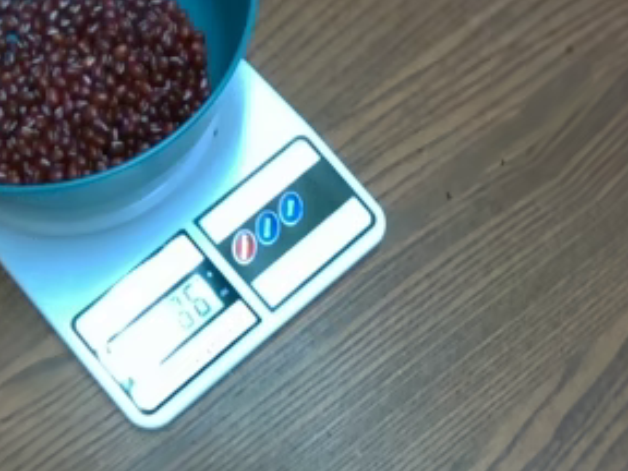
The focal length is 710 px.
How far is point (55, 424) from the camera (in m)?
0.332
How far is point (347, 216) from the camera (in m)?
0.334
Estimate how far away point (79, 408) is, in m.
0.333
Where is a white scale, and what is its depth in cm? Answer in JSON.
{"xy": [164, 278], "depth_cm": 32.5}
